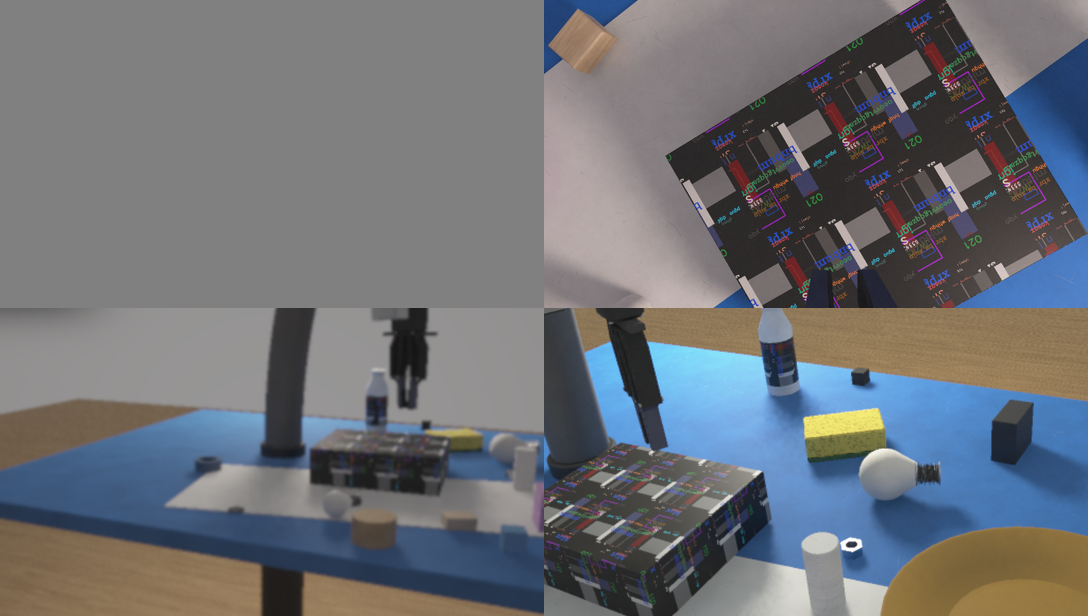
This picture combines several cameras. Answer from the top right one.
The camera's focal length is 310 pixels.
**Question:** Tell me the distance between the camera and the spot at (573,40). Use cm. Reply in plain English.
**Answer:** It's 24.9 cm away.

**Question:** Tell me the distance between the camera and the box near (879,174). Use cm. Reply in plain English.
**Answer:** It's 19.5 cm away.

**Question:** Tell me the distance between the camera and the block near (582,41). Use cm. Reply in plain English.
**Answer:** It's 24.9 cm away.

**Question:** Tell me the distance between the camera and the spot at (969,14). Use cm. Reply in plain English.
**Answer:** It's 25.0 cm away.

**Question:** Tell me the distance between the camera and the spot at (832,233). Use cm. Reply in plain English.
**Answer:** It's 19.7 cm away.

**Question:** Tell me the distance between the camera and the spot at (743,37). Use cm. Reply in plain English.
**Answer:** It's 26.0 cm away.

**Question:** Estimate the camera's range to the spot at (695,10). Use cm. Reply in plain English.
**Answer:** It's about 26.2 cm away.

